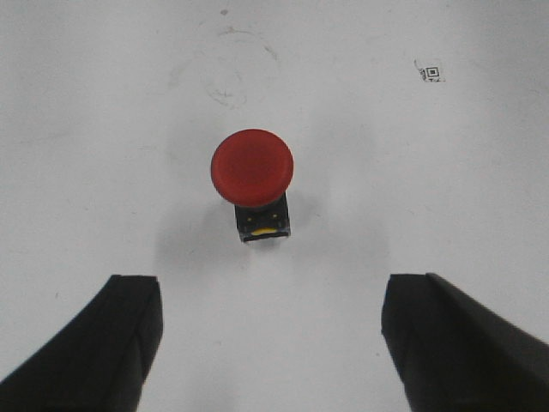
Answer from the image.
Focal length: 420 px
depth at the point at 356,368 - 23 cm
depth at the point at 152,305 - 10 cm
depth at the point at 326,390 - 23 cm
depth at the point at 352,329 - 24 cm
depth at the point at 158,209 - 26 cm
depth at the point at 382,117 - 28 cm
